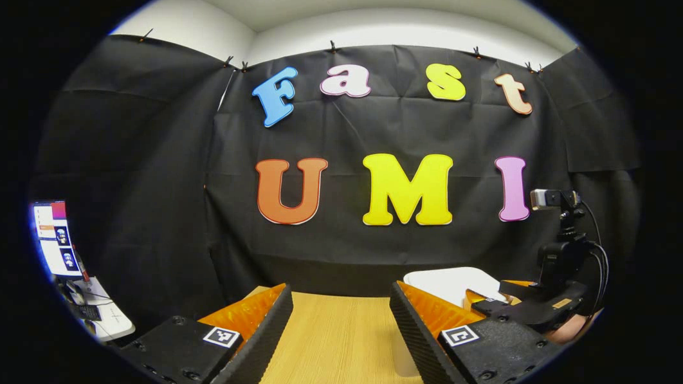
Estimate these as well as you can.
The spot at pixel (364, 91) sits 76.8 centimetres from the camera.
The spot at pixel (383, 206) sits 74.8 centimetres from the camera.
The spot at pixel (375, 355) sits 36.6 centimetres from the camera.
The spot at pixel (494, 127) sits 67.1 centimetres from the camera.
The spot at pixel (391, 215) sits 74.5 centimetres from the camera.
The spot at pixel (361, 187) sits 76.1 centimetres from the camera.
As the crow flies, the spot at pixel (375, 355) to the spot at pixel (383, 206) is 57.3 centimetres.
